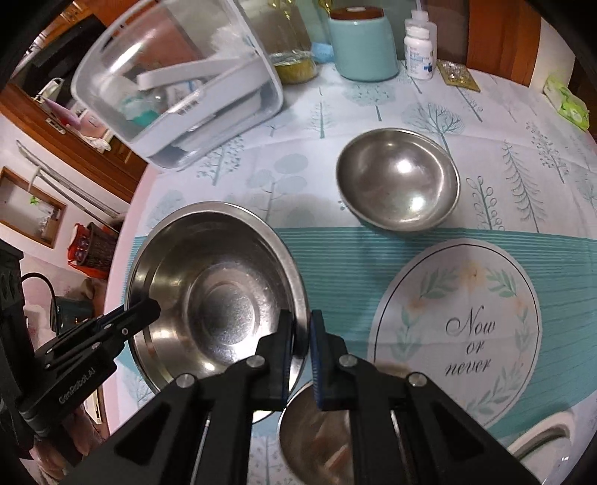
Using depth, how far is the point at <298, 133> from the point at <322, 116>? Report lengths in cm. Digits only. 4.7
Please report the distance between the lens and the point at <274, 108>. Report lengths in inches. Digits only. 12.0
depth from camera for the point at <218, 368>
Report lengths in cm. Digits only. 15.9
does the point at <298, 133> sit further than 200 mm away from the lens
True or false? true
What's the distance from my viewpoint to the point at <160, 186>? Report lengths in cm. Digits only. 36.2
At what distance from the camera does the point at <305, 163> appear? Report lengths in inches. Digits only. 10.6
